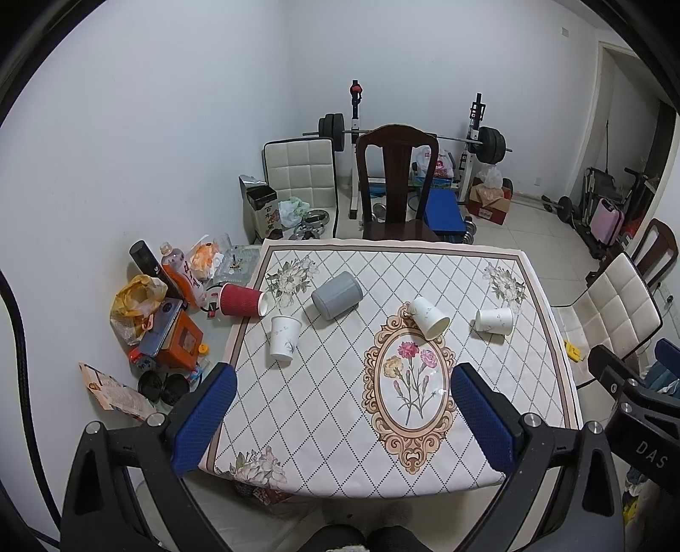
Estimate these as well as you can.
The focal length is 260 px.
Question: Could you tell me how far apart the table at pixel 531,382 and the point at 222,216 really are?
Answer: about 122.8 centimeters

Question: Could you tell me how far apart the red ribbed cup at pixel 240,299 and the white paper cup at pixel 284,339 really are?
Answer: about 16.2 centimeters

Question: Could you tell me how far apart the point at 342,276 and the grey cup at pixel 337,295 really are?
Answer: about 5.3 centimeters

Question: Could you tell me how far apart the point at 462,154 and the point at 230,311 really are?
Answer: about 240.3 centimeters

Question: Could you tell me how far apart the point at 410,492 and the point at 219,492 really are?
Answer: about 54.5 centimeters

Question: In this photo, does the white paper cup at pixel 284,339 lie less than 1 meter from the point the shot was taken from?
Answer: yes

